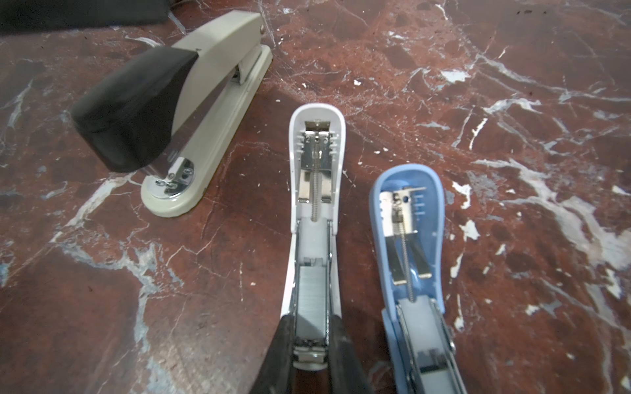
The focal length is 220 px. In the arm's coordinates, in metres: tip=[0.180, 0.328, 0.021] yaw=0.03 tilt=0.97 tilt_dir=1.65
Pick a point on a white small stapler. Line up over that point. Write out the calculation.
White small stapler: at (158, 118)
Where the gripper would land: (304, 325)
Gap right in the image ~ -0.064 m
Gap up in the image ~ 0.079 m
Image right, in the arm's axes = (cos(yaw), sin(yaw)) = (cos(0.03), sin(0.03)) = (1.000, 0.030)
Image up, in the arm's axes = (-sin(yaw), cos(yaw)) = (-0.030, 1.000)
Move = gap right * image right + gap up * image up = -0.064 * (1.000, 0.030) + 0.079 * (-0.030, 1.000) = (-0.066, 0.077) m
New position = tip + move = (0.180, 0.328) + (-0.066, 0.077) = (0.114, 0.405) m
Length of the move = sqrt((-0.066)**2 + 0.077**2) = 0.101 m
Lined up before moving (within 0.02 m)? 0.101 >= 0.02, so no
